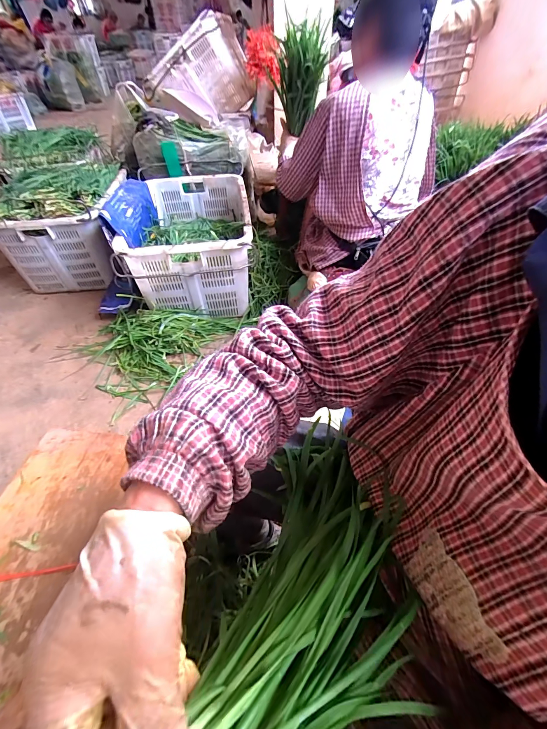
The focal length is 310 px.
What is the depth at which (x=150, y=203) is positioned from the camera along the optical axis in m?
1.269

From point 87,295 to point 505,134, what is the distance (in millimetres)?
1977

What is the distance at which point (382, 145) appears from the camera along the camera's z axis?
0.826 meters

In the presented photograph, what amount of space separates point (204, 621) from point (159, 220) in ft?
4.489

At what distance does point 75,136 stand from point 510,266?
1929 millimetres

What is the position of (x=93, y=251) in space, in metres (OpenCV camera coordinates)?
(-0.678, -0.428, 1.185)

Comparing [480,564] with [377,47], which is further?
[377,47]

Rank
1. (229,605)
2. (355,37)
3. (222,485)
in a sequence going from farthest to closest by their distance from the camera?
(355,37), (229,605), (222,485)

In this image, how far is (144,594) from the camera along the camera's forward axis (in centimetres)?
15.5

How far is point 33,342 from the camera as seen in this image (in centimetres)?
110.4

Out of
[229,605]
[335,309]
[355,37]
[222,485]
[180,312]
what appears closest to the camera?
[222,485]

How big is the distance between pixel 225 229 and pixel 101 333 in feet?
1.946

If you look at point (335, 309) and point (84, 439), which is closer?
point (335, 309)

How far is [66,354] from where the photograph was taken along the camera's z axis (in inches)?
42.63

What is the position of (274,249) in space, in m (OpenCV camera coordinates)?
(0.004, -0.499, 1.361)

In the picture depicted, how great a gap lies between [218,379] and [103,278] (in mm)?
1260

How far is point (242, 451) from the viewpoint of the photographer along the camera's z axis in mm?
231

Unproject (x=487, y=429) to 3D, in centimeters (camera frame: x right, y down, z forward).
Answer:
(13.2, 4.0, 19.4)

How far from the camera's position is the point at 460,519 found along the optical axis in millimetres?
256

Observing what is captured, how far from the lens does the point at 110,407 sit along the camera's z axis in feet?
3.130

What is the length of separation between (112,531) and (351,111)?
100.1 centimetres

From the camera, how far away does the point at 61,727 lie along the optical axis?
0.132 metres

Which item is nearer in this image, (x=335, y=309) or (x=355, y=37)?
(x=335, y=309)
